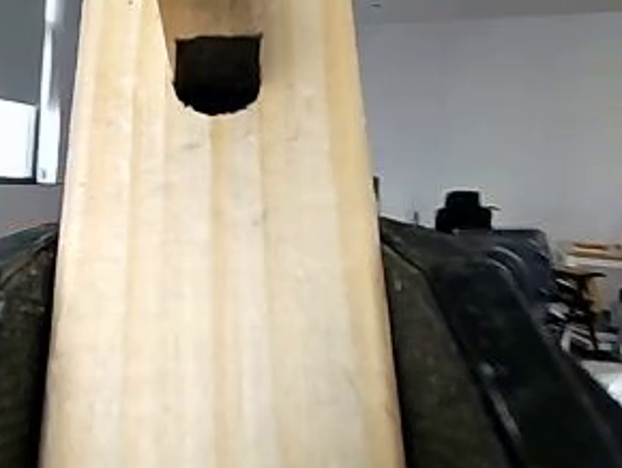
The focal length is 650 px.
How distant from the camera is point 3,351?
6.3 centimetres

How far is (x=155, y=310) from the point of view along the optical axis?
7.2cm

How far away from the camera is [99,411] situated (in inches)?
2.72

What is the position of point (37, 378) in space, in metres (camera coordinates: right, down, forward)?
(-0.031, 0.016, 0.070)

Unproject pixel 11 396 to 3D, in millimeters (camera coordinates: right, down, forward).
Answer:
(-31, 17, 64)

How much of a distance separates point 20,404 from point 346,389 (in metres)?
0.04

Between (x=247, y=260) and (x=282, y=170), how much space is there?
1.2cm

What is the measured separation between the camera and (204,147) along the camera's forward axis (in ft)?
0.26

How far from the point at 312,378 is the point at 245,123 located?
0.03m

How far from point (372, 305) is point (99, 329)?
0.03 m

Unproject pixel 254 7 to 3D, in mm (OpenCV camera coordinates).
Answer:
(-6, -25, 70)

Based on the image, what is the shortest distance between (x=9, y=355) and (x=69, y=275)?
0.49 inches

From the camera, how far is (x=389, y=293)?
0.08 m

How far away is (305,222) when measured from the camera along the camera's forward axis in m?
0.08

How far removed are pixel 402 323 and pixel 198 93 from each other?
3.6cm

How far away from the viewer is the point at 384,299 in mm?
77

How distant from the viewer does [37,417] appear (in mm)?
70

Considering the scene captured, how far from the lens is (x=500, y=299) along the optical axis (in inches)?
2.83
